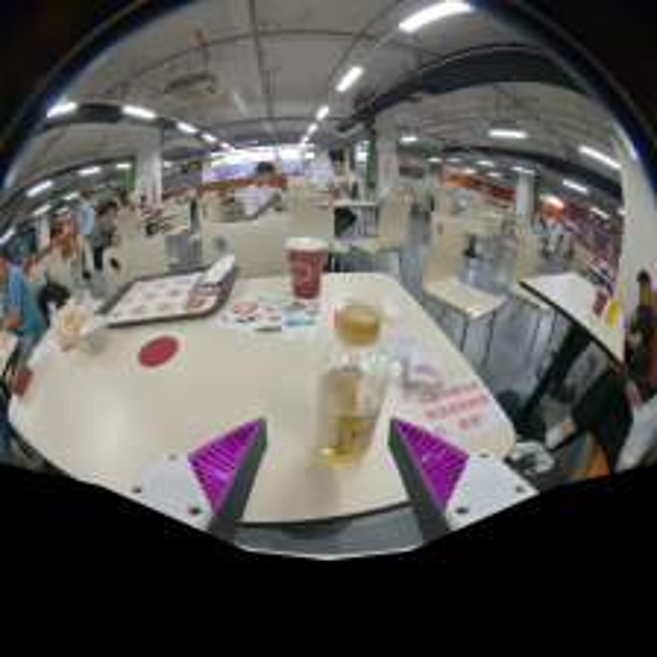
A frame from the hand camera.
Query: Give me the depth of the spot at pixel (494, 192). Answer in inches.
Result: 231.4 inches from the camera.
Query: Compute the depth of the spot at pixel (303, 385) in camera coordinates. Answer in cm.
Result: Around 36.0 centimeters.
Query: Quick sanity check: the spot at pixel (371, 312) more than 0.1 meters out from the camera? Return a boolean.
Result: true
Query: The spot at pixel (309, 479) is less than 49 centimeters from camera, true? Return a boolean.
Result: true
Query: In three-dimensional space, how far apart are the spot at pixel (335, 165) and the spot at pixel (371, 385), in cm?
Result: 296.5 centimeters
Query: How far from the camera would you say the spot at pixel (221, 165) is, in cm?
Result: That's 592.2 centimeters.
